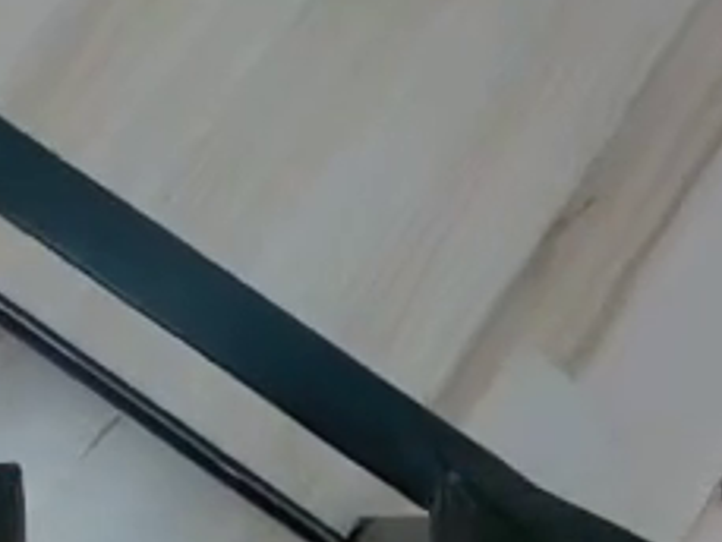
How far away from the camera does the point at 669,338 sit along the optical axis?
338 millimetres

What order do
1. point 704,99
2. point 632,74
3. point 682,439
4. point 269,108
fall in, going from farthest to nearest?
1. point 704,99
2. point 682,439
3. point 632,74
4. point 269,108

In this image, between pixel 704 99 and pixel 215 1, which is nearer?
pixel 215 1

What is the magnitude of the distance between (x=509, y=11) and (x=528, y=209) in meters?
0.058

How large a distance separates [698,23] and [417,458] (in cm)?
27.6

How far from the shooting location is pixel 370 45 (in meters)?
0.293

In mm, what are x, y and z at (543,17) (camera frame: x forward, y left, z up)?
(305, -48, 70)

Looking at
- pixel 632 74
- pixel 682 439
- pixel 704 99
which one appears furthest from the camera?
pixel 704 99

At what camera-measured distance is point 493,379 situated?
324 millimetres

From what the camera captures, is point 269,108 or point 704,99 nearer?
point 269,108

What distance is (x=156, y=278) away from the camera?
0.129m

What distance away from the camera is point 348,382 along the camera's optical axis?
131 millimetres

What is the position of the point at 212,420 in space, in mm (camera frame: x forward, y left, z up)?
(259, 38, -38)

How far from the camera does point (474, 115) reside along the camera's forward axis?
0.293m

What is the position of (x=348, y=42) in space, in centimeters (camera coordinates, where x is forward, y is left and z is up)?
(29.2, 0.5, 6.3)

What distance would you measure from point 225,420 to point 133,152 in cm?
7.6

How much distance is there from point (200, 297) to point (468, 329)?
155mm

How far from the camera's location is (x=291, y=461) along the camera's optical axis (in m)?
0.259

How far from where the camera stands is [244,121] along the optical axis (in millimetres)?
281

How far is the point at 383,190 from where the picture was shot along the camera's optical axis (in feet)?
0.928

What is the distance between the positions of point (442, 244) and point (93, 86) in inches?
4.08

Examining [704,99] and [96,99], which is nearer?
[96,99]

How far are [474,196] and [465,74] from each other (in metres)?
0.035
